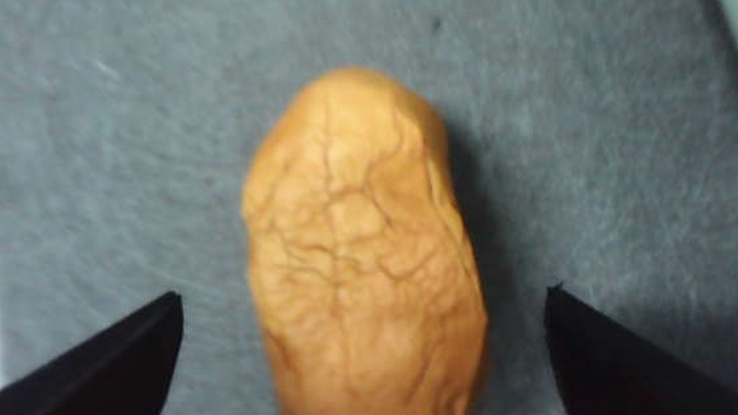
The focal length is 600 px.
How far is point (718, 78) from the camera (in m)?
0.164
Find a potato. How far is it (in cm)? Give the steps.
Position in the image: (359, 275)
Edges: (254, 299), (472, 248)
Span in pixels = √((472 − 254)² + (299 − 248)²) = 224 px
Real span ≈ 4.6 cm
Distance from the camera = focal length × real span ÷ span in pixels = 600 × 4.6 ÷ 224 = 12.3 cm
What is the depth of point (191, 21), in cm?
18.1
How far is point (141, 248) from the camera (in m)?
0.169
